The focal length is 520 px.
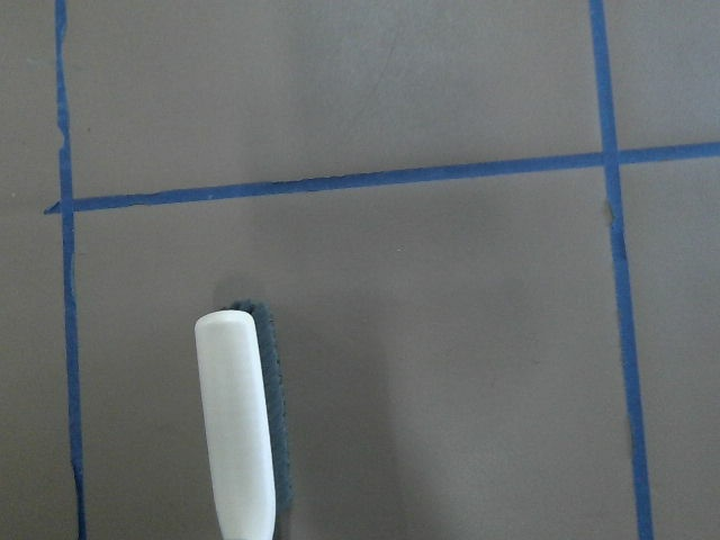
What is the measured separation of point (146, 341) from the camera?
0.39 m

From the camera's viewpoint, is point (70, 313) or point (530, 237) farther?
point (70, 313)

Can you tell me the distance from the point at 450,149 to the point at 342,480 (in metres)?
0.25

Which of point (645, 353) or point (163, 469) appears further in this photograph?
point (163, 469)

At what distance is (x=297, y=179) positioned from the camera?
383 mm

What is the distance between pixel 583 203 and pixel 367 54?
0.19 meters

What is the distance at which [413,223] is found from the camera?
0.37 meters

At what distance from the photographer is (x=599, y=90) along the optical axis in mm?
364

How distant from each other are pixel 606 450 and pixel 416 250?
188 millimetres

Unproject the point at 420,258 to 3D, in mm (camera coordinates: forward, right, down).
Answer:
(372, 42, -7)

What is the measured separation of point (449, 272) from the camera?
1.212 feet

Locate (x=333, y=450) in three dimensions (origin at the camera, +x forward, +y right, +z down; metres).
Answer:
(0.373, -0.020, 0.131)

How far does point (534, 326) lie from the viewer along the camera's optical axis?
36.2 cm

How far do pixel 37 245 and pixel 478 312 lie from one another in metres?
0.34

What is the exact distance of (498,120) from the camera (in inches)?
14.56

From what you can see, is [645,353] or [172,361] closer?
[645,353]

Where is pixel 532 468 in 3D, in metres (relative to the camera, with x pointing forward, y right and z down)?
(0.358, 0.118, 0.138)

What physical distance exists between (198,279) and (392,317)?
147 mm

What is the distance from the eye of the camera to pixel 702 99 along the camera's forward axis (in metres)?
0.36

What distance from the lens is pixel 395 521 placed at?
0.37 metres

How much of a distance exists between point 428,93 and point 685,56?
179mm
